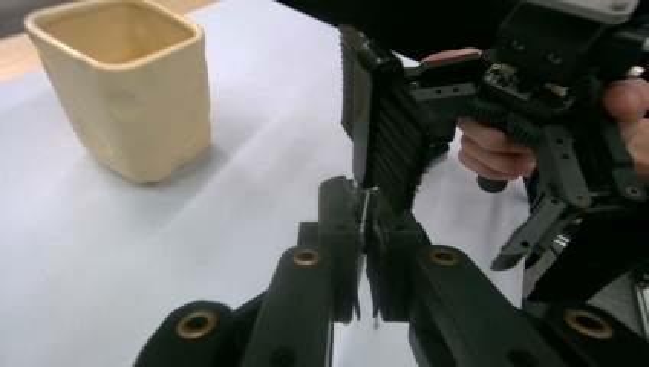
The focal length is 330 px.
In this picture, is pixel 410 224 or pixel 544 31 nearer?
pixel 410 224

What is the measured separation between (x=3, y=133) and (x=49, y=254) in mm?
130

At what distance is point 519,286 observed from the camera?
0.282 metres

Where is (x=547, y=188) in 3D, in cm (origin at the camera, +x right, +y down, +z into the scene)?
(11.0, 0.2, 16.4)

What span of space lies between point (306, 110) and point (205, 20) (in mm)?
220

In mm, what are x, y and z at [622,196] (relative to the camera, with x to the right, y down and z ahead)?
(133, 6, 148)

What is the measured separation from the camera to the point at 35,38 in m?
0.191

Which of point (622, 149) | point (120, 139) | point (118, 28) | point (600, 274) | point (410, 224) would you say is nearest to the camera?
point (410, 224)

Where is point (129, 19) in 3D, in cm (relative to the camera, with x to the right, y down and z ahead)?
(-14.7, -12.4, 24.7)

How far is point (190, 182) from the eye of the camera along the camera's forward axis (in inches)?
10.95

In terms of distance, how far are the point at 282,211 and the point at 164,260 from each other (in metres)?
0.095

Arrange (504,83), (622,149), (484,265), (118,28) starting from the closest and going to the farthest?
1. (622,149)
2. (504,83)
3. (118,28)
4. (484,265)

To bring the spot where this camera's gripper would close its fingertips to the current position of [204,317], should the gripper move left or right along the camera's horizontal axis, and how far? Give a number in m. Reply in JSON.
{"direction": "left", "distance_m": 0.031}

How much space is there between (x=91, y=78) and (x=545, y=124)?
257mm

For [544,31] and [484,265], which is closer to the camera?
[544,31]

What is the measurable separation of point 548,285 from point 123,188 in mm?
542

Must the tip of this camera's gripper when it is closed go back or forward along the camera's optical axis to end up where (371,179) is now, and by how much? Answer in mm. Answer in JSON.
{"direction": "back", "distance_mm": 30}

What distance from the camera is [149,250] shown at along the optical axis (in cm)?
23.3

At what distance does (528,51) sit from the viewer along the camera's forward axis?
0.554 ft

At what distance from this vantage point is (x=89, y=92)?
0.199 metres

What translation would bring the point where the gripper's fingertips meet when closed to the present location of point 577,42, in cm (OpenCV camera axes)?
(10.7, -7.3, 3.8)

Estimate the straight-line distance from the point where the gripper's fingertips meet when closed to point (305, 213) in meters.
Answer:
0.172

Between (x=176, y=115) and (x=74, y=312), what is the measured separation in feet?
0.460

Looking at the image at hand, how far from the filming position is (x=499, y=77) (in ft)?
0.635

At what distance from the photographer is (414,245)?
0.255 feet

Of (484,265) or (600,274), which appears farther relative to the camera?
(600,274)

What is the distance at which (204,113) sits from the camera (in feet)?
0.877
